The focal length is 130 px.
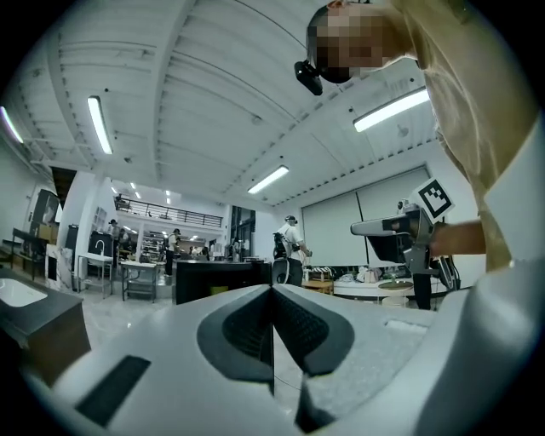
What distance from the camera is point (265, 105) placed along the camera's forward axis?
4.499 ft

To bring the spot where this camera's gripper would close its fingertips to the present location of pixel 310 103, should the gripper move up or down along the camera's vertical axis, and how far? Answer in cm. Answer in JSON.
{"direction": "up", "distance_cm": 158.3}

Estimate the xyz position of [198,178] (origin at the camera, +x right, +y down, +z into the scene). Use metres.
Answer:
(-1.837, -1.021, 2.933)

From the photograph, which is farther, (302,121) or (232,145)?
(232,145)

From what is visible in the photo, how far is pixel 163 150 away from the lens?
6.150ft

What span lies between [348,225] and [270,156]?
245.5cm

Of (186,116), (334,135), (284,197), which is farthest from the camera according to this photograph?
(284,197)

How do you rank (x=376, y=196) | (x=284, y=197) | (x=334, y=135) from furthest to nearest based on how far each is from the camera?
(x=284, y=197) > (x=376, y=196) > (x=334, y=135)

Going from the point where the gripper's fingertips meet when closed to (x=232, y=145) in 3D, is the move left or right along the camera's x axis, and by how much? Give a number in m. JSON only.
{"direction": "left", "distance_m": 0.705}

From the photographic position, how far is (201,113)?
1386mm

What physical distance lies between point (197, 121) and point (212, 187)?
2.078m

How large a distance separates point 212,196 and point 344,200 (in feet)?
11.966

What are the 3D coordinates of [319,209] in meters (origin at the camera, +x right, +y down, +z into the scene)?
(1.394, -0.255, 3.596)

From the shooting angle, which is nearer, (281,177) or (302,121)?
(302,121)

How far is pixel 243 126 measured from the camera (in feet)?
5.564

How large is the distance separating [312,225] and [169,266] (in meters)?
4.551

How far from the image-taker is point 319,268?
288.5 cm

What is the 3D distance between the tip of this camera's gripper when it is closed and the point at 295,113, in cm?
208.8

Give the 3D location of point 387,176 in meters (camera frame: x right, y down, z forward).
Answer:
(2.574, -0.939, 2.234)

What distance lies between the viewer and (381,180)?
2417 mm

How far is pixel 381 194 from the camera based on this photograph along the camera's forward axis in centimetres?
241.8

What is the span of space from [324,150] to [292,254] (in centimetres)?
196.7

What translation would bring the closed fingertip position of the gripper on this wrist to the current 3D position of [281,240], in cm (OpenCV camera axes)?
(14.2, 28.2, 183.6)

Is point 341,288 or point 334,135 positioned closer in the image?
point 334,135

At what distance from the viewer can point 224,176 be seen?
2.960 meters

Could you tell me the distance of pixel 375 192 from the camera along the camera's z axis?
2.525 m

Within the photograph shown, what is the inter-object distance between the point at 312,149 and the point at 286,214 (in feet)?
7.934
